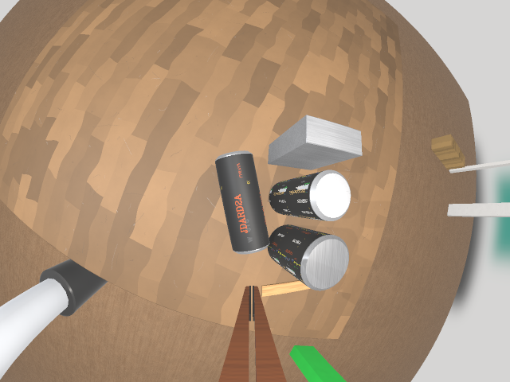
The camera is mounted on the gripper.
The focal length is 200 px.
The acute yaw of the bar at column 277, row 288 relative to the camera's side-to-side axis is 0°.
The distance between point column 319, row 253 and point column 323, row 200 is 5.7 centimeters.
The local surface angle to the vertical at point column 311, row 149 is 0°.
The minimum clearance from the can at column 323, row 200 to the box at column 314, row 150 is 2.5 centimeters.
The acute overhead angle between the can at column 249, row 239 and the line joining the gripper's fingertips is 79°.
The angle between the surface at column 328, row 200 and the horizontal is 0°.
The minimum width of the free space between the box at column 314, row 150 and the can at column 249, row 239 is 3.0 centimeters.
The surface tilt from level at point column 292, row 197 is 90°.
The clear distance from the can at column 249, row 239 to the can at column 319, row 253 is 0.7 centimeters.
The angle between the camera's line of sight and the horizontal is 75°.
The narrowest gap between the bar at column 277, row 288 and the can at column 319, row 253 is 3.4 centimeters.
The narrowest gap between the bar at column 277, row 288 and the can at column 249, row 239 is 7.4 centimeters.
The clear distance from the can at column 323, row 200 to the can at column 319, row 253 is 1.6 centimeters.
